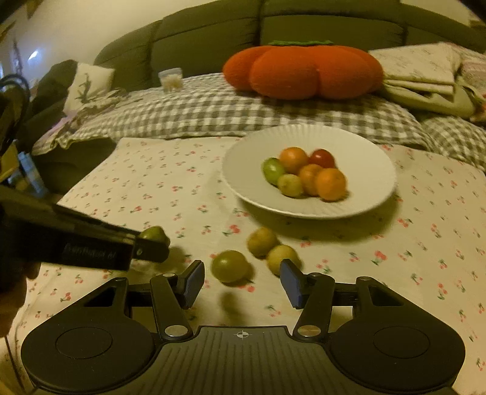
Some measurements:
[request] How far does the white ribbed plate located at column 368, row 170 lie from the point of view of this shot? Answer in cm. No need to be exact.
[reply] 25 cm.
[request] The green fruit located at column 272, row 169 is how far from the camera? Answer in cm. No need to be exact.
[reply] 26 cm.
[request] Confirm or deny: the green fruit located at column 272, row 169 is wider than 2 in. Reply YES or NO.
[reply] NO.
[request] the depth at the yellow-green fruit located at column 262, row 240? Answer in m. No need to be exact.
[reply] 0.20 m.
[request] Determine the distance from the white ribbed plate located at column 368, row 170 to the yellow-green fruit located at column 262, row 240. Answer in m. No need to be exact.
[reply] 0.17 m.
